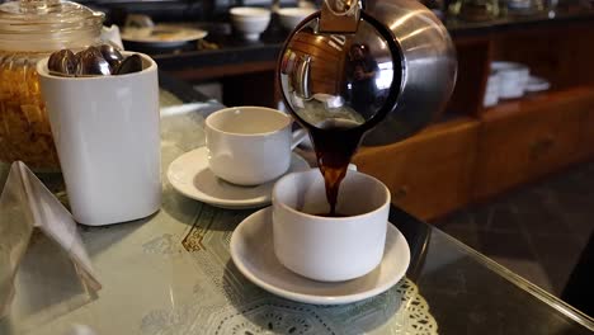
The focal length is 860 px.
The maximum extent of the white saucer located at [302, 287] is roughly 151 millimetres.
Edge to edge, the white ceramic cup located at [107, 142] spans 95 millimetres.
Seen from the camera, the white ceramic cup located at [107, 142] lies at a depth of 791 millimetres.
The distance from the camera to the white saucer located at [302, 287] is 751 millimetres.
